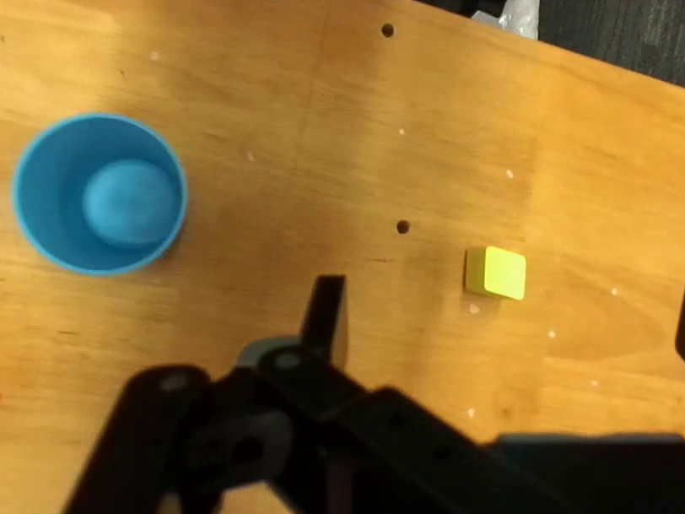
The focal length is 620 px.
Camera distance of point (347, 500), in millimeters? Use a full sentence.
Point (347, 500) lies at roughly 99 millimeters from the camera.
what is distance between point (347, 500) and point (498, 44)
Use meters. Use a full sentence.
The actual distance between point (347, 500) and point (498, 44) is close to 0.405 meters.
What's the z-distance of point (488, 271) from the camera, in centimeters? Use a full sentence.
Measured from the camera, point (488, 271) is 41.1 centimeters away.
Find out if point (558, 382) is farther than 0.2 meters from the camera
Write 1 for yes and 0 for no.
1
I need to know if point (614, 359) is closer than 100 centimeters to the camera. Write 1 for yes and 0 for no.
1
